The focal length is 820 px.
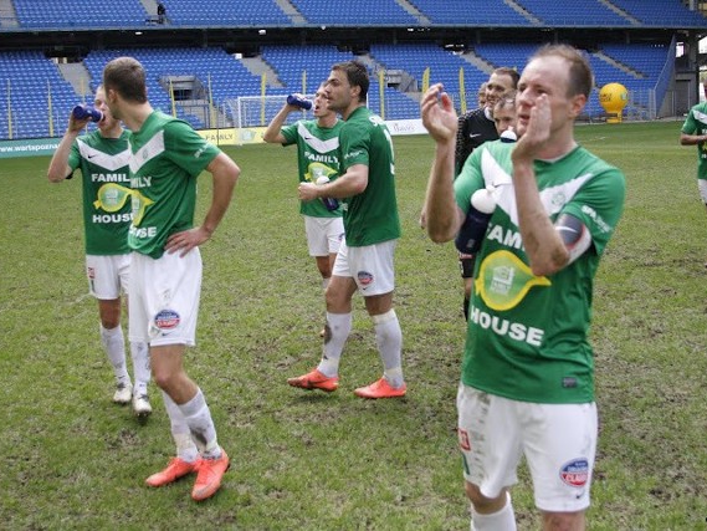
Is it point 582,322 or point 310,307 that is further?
point 310,307

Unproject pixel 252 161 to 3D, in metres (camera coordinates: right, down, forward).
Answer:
(-3.24, -3.36, 26.32)

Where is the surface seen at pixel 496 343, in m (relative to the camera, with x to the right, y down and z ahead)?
(0.51, 0.28, 2.90)

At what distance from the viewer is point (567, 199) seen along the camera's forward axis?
109 inches

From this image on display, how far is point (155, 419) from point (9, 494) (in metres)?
1.23

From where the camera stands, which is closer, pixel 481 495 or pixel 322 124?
pixel 481 495

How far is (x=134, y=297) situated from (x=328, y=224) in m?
3.43

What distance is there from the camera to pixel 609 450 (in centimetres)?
486

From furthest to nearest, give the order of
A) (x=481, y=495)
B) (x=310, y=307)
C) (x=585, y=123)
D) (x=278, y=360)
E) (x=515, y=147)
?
1. (x=585, y=123)
2. (x=310, y=307)
3. (x=278, y=360)
4. (x=481, y=495)
5. (x=515, y=147)

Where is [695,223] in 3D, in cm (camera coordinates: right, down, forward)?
(525, -65, 1245)

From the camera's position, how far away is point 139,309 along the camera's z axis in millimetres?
4598

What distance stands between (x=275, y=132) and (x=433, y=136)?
186 inches

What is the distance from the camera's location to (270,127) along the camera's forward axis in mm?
7322

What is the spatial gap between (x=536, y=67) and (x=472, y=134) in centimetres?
387

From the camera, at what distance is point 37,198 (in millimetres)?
18271

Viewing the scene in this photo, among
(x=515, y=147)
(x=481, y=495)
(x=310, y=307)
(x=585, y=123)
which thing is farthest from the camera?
(x=585, y=123)

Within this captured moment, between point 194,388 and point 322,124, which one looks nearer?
point 194,388

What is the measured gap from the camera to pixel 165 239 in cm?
441

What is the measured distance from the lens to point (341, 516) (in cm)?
417

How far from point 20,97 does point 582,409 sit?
40.6m

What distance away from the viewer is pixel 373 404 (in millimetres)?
5768

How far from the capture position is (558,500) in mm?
2755

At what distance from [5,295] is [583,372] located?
8.24m
